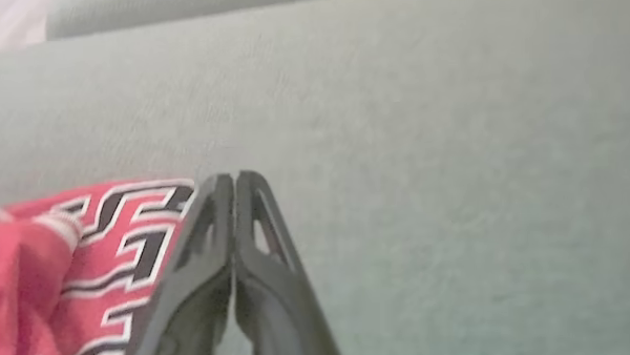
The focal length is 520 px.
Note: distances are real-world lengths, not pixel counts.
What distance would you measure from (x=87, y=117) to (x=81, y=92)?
3.8 cm

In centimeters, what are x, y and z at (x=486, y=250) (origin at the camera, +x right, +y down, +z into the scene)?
(6.3, 2.7, 20.6)

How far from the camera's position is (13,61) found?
0.406 m

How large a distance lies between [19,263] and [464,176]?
0.585 feet

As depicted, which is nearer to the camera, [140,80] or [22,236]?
[22,236]

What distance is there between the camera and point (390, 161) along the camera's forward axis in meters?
0.243

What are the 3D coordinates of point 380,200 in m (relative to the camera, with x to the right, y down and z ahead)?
(0.027, 0.009, 0.228)

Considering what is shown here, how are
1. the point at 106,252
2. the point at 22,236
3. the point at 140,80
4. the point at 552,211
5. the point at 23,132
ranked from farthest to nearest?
the point at 140,80
the point at 23,132
the point at 552,211
the point at 106,252
the point at 22,236

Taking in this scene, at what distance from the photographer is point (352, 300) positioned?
0.197 metres

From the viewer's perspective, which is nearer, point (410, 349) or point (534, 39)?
point (410, 349)

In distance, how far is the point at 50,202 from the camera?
0.218 metres

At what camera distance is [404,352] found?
0.602ft

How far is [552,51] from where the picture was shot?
292 mm

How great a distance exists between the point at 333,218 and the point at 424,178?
4.4cm

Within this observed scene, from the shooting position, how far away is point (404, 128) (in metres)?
0.258

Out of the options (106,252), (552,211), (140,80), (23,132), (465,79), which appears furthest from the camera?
(140,80)

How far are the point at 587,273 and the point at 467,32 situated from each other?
17.1 centimetres

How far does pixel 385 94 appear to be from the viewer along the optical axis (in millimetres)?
279

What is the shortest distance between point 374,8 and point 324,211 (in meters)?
0.194

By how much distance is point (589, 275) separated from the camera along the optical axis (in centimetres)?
19.6

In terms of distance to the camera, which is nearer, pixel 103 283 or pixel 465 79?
pixel 103 283

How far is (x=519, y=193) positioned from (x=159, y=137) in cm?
18.0

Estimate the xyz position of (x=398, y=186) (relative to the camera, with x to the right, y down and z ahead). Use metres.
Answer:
(0.035, 0.004, 0.232)
